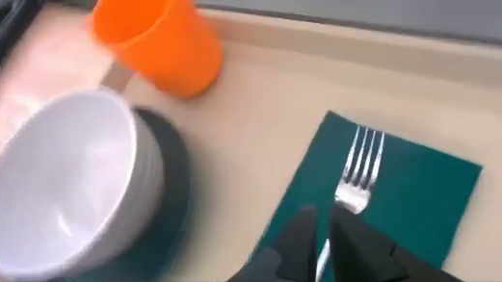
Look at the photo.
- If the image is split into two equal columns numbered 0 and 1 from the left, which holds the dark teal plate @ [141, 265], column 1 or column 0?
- Column 0
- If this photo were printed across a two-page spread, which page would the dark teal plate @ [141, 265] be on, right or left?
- Left
